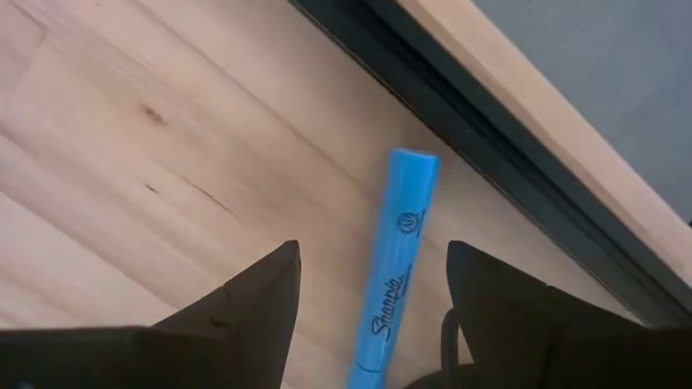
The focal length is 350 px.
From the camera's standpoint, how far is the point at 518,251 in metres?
0.150

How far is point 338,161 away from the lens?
0.141m

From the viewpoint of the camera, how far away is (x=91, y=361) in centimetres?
3.5

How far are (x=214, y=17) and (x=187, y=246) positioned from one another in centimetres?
9.2

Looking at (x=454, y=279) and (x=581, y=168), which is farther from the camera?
(x=581, y=168)

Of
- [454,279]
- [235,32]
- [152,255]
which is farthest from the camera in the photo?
[152,255]

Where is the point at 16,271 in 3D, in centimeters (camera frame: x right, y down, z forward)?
(-14.4, 3.3, 15.3)

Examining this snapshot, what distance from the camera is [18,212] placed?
0.145 metres

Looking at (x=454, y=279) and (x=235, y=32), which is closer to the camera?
(x=454, y=279)

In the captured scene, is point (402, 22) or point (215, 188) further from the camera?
point (215, 188)

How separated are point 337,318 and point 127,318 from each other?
0.097m

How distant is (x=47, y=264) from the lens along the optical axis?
15.2 centimetres

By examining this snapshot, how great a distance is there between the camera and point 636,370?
46mm

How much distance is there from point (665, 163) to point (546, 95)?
1.027m

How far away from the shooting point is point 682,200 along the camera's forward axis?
0.872m

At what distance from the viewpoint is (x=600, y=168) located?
0.131 meters

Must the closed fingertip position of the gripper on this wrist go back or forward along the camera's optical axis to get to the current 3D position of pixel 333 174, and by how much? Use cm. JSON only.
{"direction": "forward", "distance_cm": 3.3}

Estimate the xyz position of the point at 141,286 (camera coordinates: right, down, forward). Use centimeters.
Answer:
(-9.0, 4.0, 15.5)

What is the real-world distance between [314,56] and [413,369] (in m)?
0.148

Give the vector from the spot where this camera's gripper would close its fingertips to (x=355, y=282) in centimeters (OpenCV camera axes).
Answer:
(-0.5, 2.0, 4.6)

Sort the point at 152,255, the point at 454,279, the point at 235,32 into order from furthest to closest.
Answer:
the point at 152,255, the point at 235,32, the point at 454,279

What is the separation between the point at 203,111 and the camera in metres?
0.135

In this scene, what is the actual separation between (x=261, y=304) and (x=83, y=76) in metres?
0.123

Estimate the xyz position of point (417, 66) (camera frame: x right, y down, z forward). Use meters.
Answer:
(0.025, -0.043, 0.114)

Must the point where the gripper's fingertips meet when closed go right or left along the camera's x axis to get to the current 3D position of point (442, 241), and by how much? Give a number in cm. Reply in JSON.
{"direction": "right", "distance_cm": 3.2}

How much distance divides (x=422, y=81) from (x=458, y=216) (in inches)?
2.35

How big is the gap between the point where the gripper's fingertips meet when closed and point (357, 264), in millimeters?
46
